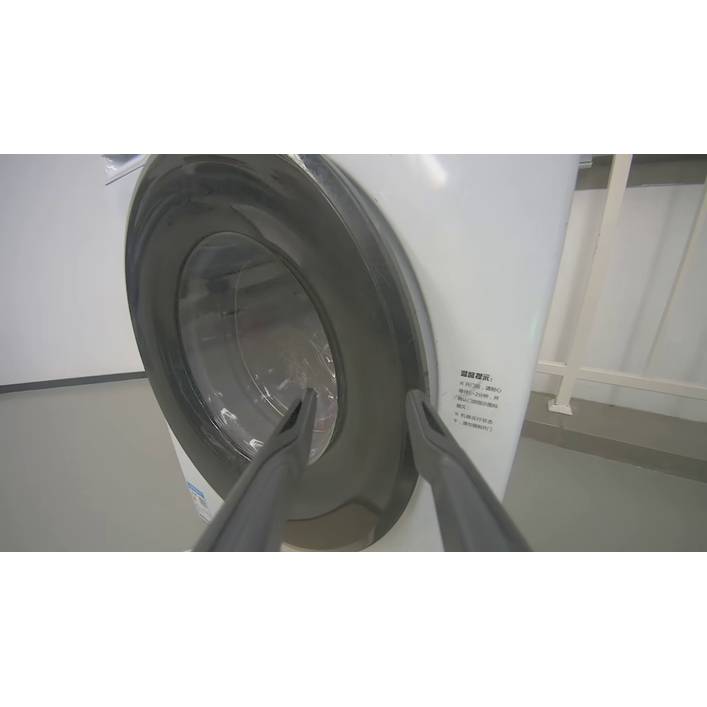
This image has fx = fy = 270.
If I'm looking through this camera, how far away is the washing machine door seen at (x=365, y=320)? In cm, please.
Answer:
It's roughly 16.6 cm from the lens.
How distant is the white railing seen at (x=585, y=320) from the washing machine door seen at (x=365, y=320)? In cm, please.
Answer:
Somewhere around 91.8 cm.
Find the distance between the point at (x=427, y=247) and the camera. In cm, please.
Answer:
It's roughly 17.7 cm from the lens.
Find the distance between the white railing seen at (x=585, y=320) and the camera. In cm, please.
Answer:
It's 78.1 cm away.
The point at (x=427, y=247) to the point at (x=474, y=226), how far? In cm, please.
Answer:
Close to 3.0 cm.
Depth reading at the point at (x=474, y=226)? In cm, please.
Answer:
Its depth is about 16.0 cm.
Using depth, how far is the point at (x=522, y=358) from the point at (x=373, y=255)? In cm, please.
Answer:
It's about 11.0 cm.
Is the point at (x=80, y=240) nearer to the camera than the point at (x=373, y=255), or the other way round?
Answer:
the point at (x=373, y=255)
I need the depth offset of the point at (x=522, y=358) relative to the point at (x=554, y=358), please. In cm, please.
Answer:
Something like -70.7 cm.
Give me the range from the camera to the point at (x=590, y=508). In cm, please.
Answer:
The point at (x=590, y=508) sits about 63.7 cm away.
